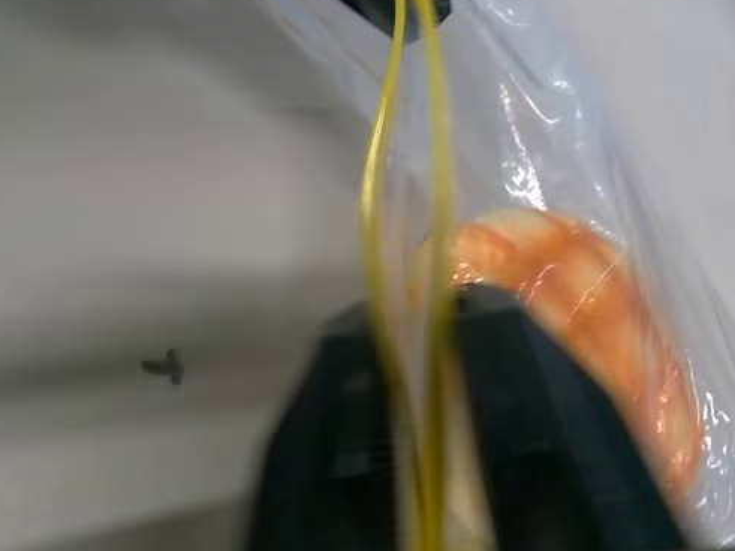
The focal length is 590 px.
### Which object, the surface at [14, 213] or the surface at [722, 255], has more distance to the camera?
surface at [722, 255]

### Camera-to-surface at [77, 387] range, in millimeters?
114

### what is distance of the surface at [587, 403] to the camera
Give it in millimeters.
73

